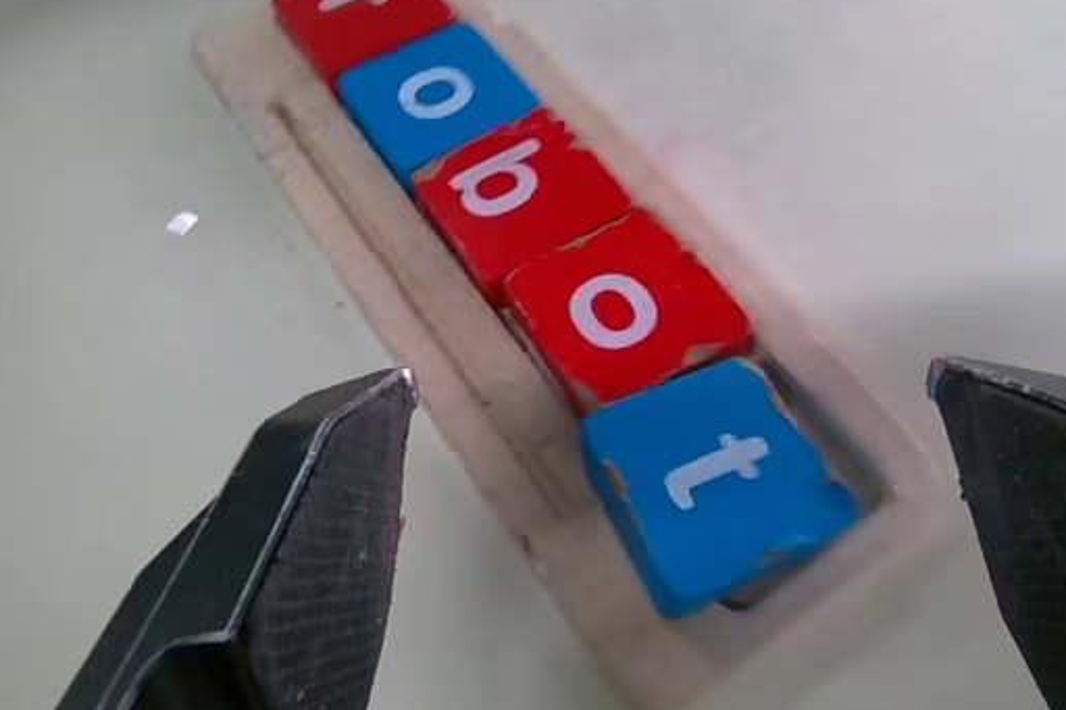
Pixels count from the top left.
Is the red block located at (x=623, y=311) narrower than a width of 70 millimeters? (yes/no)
Yes
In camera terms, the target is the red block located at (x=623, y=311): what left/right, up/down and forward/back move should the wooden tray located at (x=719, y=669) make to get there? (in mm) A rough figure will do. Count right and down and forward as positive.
(-13, -51, 16)
